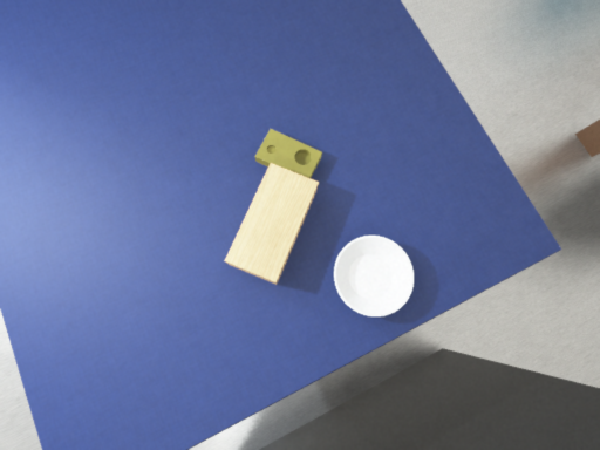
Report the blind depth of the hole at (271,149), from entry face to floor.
0.6 cm

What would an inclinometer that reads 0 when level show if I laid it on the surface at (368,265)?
0 degrees

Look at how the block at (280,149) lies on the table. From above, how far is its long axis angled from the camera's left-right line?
26 degrees

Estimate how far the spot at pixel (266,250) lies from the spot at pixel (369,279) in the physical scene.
16.9 cm

